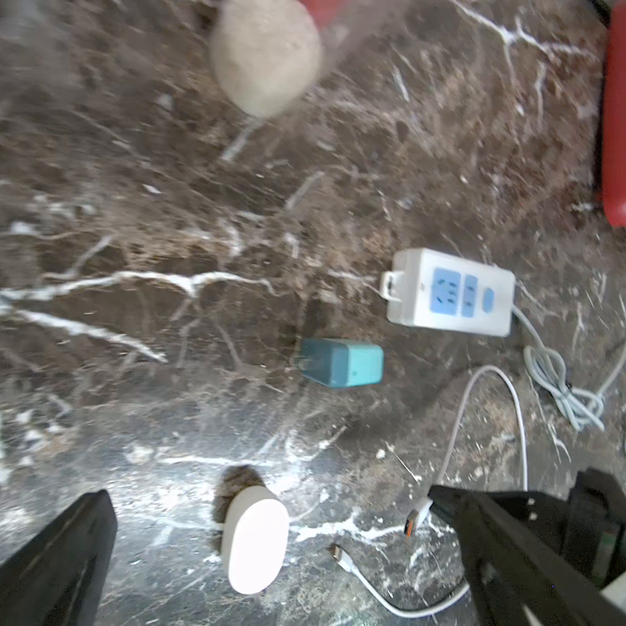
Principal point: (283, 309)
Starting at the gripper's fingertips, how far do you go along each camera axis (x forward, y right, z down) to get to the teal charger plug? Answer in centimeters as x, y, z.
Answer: 13.6, 3.6, -2.0
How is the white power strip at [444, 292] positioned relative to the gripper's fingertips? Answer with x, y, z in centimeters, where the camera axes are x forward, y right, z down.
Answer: 19.4, 13.4, -6.6
